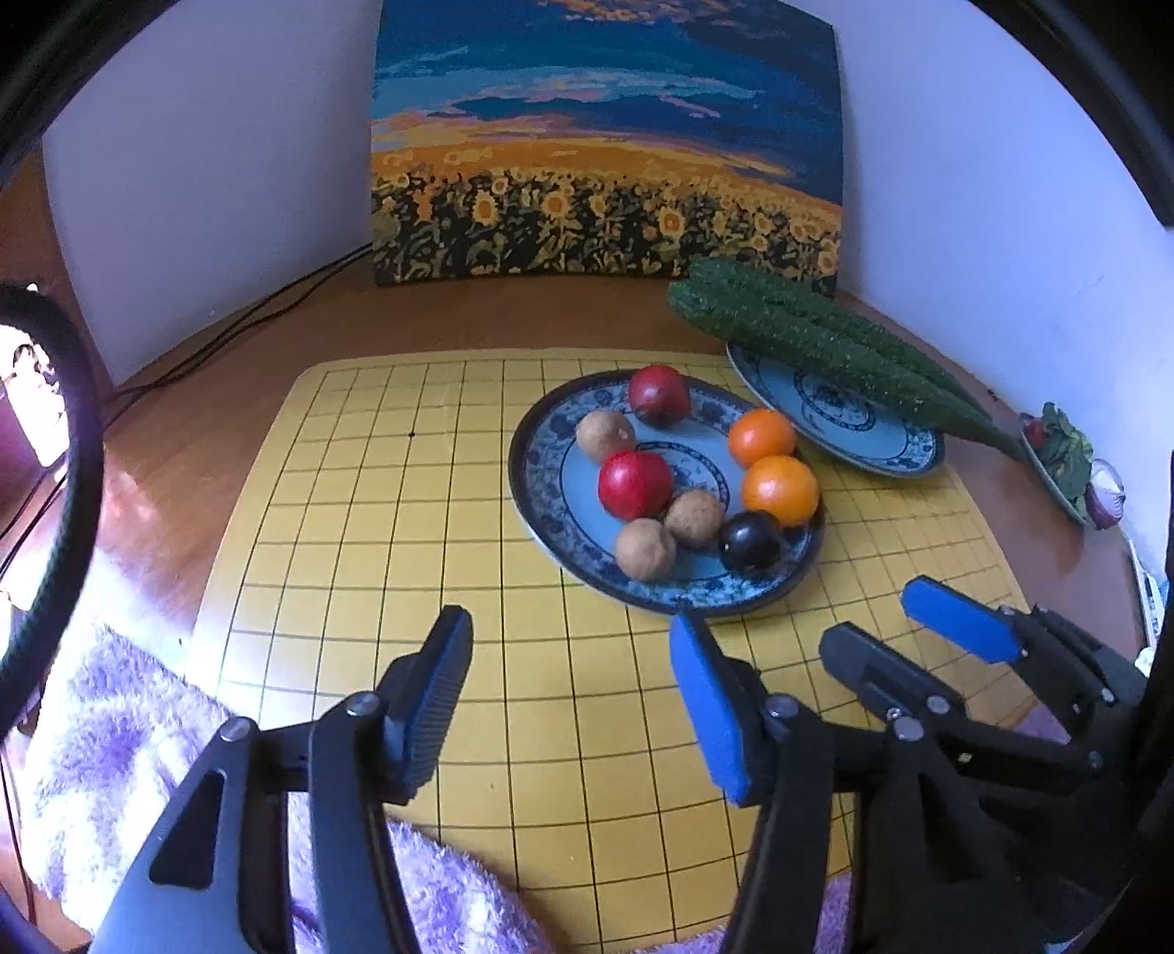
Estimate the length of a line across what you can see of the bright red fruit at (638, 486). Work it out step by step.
True size ≈ 3.0 cm
Endpoints: (597, 486), (673, 486)
Apparent size = 673 − 597 = 76 px
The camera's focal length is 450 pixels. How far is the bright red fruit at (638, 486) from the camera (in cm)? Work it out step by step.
Distance from the camera = focal length × true size ÷ apparent size = 450 × 3.0 ÷ 76 = 17.8 cm
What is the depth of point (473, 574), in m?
0.172
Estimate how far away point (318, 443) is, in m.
0.213
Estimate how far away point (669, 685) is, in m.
0.148
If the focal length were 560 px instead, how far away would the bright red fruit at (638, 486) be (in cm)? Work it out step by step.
Distance from the camera = focal length × true size ÷ apparent size = 560 × 3.0 ÷ 76 = 22.1 cm
